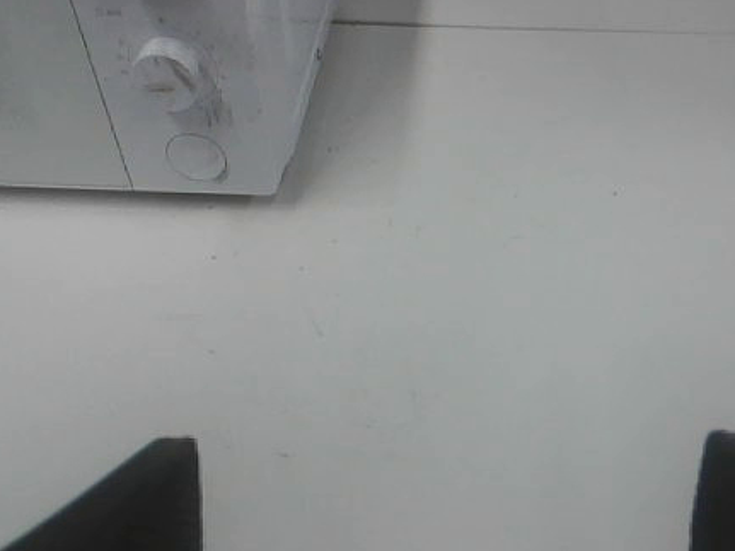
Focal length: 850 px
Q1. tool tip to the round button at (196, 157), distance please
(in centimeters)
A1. 44.3 cm.

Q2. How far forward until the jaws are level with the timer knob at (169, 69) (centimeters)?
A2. 37.0 cm.

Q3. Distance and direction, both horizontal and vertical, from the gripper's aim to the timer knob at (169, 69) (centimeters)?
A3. Left 14.1 cm; up 1.2 cm.

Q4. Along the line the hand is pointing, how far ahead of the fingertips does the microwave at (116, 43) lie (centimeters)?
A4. 38.5 cm.

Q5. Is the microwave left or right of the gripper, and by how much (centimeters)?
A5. Left 17.3 cm.

